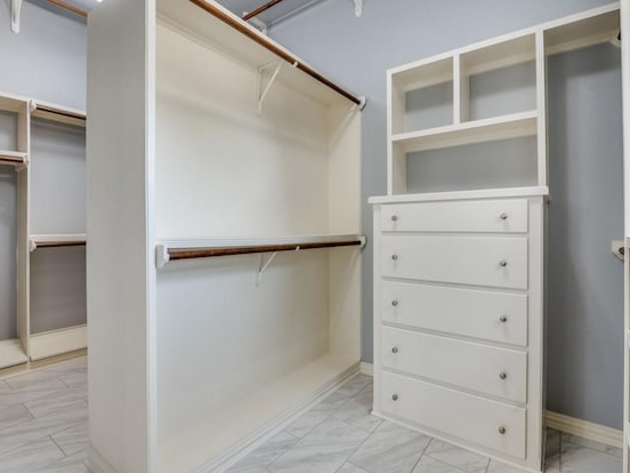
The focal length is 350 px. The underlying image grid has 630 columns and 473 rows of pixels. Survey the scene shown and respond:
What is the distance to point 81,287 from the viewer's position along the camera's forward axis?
289 centimetres

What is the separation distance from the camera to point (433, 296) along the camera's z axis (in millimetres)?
1709

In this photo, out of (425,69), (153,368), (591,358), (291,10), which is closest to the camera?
(153,368)

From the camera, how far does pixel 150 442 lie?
1188mm

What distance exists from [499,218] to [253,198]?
1.32 metres

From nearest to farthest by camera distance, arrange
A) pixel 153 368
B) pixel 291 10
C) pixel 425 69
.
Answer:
pixel 153 368 → pixel 425 69 → pixel 291 10

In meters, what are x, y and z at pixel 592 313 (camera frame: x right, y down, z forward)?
(1.36, 0.38, 1.72)

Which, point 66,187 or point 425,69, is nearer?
point 425,69

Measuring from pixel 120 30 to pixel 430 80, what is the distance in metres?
1.67

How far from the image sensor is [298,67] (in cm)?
199

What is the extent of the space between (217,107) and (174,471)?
170 cm

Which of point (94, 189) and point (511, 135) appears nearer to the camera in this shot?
point (94, 189)

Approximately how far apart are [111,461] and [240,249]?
979 mm

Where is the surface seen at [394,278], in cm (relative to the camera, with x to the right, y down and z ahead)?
(42, 22, 183)

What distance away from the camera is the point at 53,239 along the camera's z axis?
2.44 m

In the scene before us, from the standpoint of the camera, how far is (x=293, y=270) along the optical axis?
2.34 meters

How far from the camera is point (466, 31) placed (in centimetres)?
205

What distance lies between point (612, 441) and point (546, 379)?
35cm

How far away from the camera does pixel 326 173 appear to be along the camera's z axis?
268 cm

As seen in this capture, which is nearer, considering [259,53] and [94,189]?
[94,189]

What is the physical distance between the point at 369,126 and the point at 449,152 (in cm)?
61

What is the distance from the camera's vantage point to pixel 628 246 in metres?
1.04

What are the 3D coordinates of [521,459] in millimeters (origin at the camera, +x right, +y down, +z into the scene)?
(880, 955, 1476)
